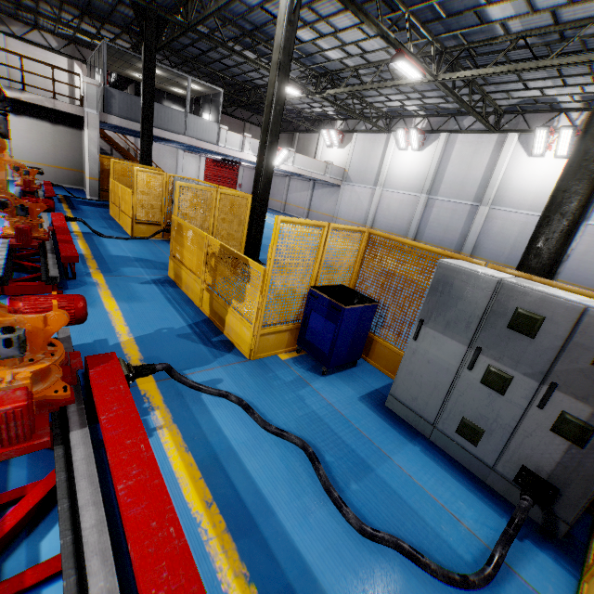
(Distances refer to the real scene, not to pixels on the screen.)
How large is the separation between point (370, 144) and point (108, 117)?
59.2 ft

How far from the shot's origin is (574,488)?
2.75m

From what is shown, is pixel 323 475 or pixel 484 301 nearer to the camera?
pixel 323 475

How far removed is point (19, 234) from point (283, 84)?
7482mm

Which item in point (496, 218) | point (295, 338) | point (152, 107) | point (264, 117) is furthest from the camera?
point (496, 218)

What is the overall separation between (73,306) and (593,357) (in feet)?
15.5

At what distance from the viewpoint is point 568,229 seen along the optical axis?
12.7 ft

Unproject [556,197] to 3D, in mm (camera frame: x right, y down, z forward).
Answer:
(3439, -1323, 3938)

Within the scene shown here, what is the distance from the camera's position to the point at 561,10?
891 cm

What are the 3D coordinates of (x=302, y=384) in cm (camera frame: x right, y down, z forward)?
(7, 129, 436)

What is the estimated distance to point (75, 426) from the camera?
2521 millimetres

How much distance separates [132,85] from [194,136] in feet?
39.9

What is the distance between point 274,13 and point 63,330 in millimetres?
15060

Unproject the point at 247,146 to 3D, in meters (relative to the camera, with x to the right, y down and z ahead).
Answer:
(-3.31, -10.05, 19.80)

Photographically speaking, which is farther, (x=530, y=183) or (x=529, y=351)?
(x=530, y=183)

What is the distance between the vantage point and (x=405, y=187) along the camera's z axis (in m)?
21.8

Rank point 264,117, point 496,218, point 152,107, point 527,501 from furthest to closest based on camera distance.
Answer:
1. point 496,218
2. point 152,107
3. point 264,117
4. point 527,501

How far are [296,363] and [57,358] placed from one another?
10.2 feet

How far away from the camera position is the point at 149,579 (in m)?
1.53

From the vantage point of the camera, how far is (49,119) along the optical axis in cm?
1617

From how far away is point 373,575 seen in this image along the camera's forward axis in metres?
2.29

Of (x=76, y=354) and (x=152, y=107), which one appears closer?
(x=76, y=354)

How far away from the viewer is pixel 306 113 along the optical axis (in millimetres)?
26234
